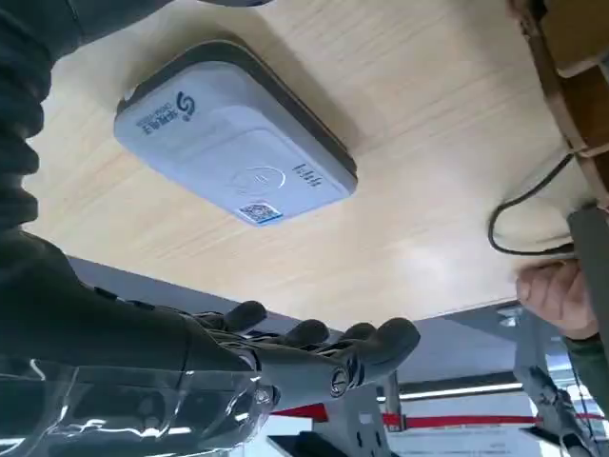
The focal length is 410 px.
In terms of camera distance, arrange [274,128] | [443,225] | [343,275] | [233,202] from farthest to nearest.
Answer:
[343,275] > [443,225] > [233,202] > [274,128]

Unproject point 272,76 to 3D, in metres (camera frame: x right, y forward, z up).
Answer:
(-0.016, 0.204, 0.075)

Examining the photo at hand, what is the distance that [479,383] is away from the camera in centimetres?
619.8

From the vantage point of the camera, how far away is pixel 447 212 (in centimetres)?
33.6

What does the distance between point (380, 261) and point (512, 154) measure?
0.632 ft

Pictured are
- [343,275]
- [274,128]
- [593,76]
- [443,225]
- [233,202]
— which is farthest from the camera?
[343,275]

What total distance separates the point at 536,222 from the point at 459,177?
112mm

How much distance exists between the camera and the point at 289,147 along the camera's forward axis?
0.708 ft

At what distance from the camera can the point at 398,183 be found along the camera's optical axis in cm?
29.8

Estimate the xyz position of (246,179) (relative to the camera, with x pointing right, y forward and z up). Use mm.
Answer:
(-33, 242, 29)

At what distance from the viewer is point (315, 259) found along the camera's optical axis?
424mm

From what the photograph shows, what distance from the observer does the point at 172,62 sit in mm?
191

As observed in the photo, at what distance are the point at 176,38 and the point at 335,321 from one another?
53.2 cm

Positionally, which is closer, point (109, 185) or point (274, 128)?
point (274, 128)

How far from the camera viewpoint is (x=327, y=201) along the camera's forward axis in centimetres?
26.7

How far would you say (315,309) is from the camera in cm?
59.1

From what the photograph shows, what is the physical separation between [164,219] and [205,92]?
0.175 m

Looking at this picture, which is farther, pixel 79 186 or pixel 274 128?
pixel 79 186

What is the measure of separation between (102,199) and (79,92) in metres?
0.108

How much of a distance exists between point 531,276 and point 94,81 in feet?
1.491

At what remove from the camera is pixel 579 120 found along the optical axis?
0.122m

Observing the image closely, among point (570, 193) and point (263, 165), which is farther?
point (570, 193)

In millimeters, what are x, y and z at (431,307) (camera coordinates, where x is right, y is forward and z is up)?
(188, 603, -118)
